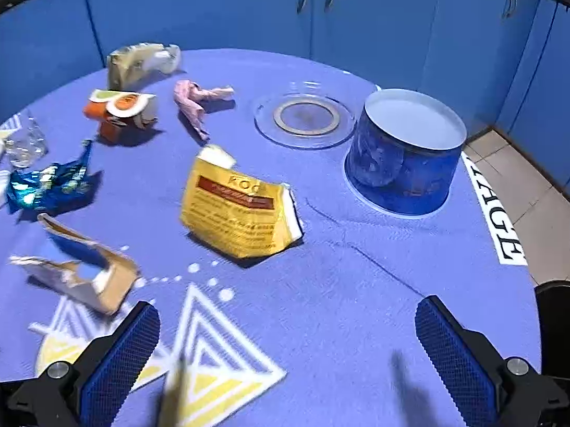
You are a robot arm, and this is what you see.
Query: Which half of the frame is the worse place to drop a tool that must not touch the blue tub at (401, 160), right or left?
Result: right
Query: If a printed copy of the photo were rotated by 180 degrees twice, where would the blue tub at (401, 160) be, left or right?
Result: right
